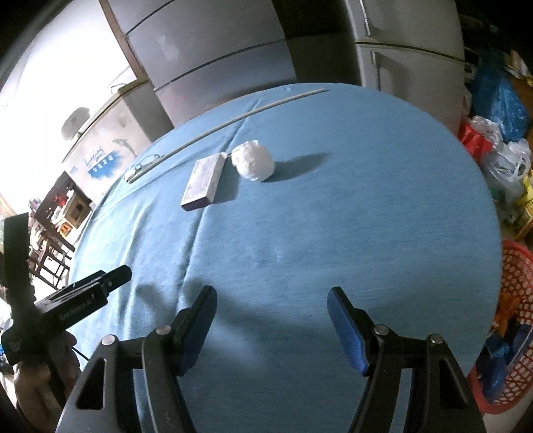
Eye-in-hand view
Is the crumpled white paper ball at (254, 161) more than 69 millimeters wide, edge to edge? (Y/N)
N
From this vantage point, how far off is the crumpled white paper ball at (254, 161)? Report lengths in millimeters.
About 234 millimeters.
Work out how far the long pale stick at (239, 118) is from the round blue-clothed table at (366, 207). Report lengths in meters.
Just about 0.39 meters.
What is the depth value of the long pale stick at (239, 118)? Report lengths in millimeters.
Roughly 430 millimeters from the viewpoint.
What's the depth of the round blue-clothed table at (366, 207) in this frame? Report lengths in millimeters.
That's 188 millimeters.
